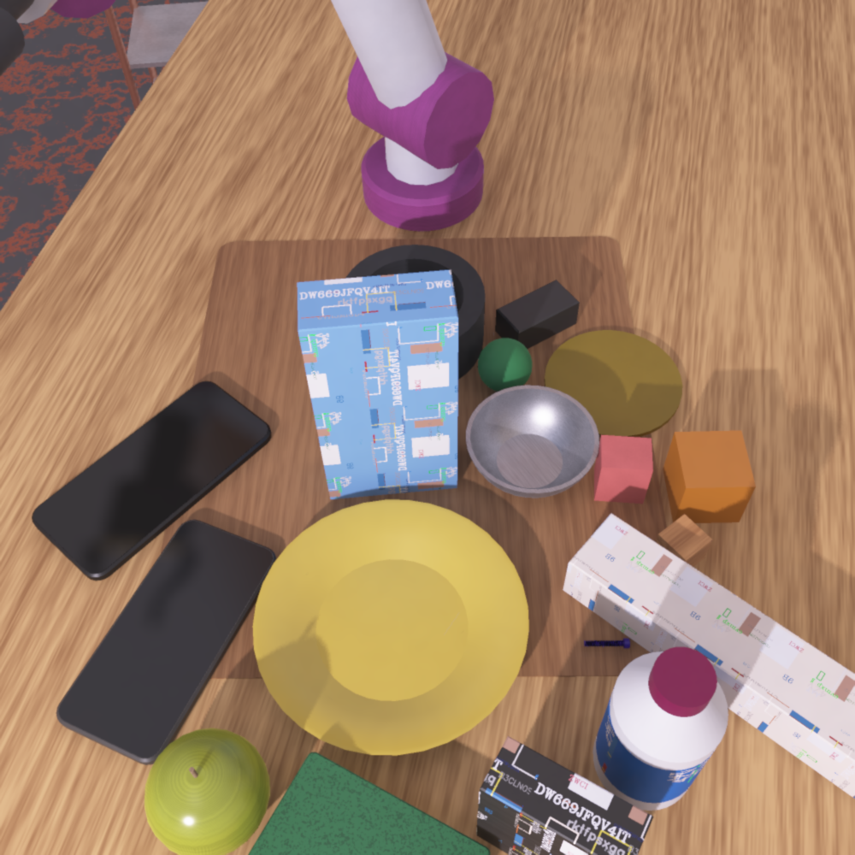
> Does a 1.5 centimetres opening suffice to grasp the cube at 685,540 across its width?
no
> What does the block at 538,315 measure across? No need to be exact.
I'd estimate 4 centimetres.
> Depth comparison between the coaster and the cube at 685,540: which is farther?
The coaster, I'd say.
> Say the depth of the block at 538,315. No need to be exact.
It's 72 centimetres away.
